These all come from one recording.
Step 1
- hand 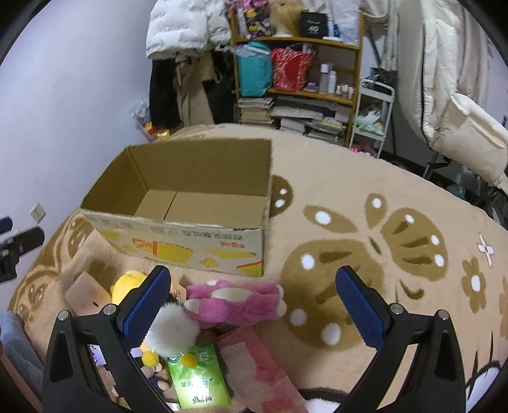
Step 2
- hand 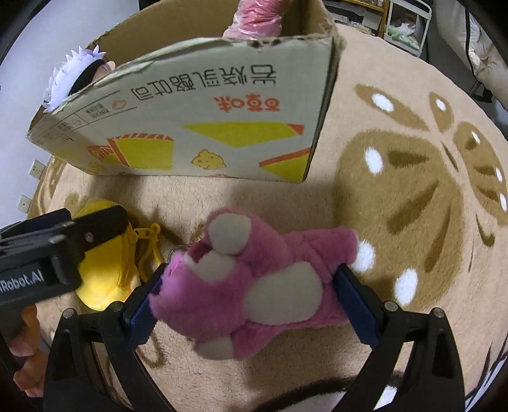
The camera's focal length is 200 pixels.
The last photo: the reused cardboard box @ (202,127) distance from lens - 8.5 centimetres
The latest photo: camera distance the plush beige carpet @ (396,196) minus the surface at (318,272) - 2.8 centimetres
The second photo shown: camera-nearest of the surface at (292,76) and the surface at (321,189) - the surface at (292,76)
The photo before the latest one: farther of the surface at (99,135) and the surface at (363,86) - the surface at (99,135)
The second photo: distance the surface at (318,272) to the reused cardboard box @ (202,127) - 9.4 centimetres
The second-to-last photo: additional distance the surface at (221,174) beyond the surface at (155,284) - 21.4 centimetres
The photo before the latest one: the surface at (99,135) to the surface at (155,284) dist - 125.6 centimetres
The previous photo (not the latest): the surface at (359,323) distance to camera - 7.0 centimetres
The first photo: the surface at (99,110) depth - 76.7 centimetres
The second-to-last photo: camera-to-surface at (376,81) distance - 66.2 centimetres
